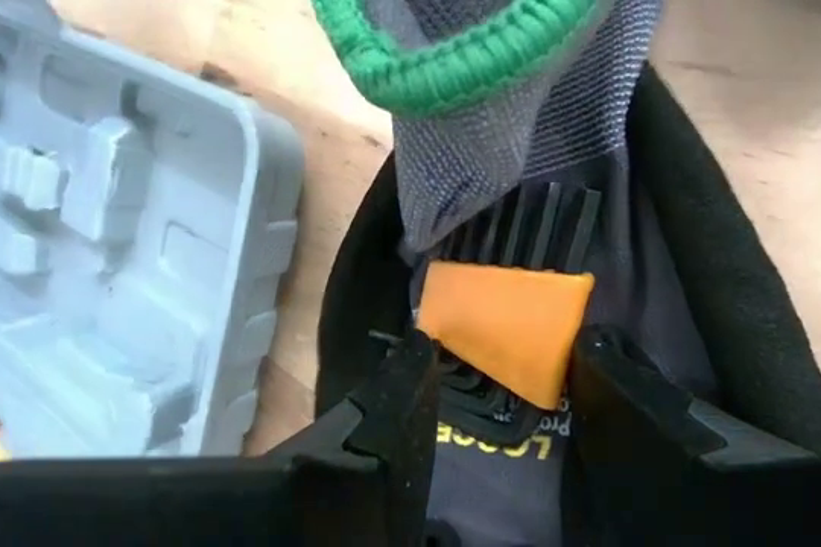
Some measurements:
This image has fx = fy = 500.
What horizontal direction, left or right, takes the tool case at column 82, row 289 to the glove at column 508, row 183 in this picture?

right

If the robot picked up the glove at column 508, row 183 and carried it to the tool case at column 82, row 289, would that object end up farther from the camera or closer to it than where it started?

farther

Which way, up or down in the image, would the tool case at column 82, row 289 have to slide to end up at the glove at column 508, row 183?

up

